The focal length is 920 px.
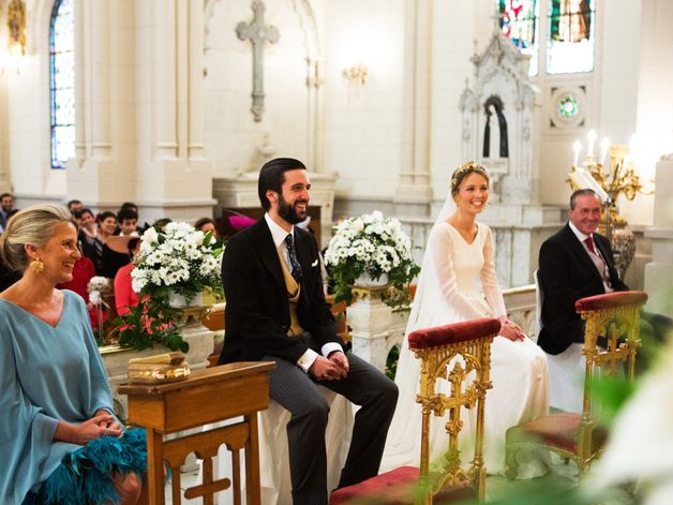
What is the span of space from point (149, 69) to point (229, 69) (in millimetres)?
2042

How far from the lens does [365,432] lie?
392 cm

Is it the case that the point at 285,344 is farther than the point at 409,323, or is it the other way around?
the point at 409,323

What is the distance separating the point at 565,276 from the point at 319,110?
32.7 ft

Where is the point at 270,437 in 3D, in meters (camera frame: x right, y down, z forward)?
(-0.28, 0.80, 3.98)

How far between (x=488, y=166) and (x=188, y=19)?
4.39 m

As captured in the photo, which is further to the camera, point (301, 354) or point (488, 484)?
point (488, 484)

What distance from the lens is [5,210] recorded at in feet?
42.8

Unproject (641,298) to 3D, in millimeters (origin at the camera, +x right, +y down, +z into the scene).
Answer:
(1496, 226, 4531)

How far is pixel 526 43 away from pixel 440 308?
8819mm

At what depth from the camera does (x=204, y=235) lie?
15.6 feet

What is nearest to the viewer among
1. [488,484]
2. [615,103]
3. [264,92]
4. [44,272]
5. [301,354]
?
[44,272]

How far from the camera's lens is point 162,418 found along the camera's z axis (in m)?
2.79

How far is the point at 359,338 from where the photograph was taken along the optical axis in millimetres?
5825

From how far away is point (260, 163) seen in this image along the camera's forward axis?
14.2 meters

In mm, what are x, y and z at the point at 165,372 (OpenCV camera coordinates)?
(-523, 368, 2823)

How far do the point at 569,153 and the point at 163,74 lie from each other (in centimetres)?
542

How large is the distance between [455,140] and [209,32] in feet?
12.9

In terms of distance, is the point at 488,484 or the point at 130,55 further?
the point at 130,55

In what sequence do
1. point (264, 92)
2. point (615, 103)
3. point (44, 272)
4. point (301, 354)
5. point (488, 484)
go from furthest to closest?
1. point (264, 92)
2. point (615, 103)
3. point (488, 484)
4. point (301, 354)
5. point (44, 272)

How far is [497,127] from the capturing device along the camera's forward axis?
1214 centimetres

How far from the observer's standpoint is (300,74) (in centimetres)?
1470

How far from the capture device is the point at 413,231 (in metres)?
12.9
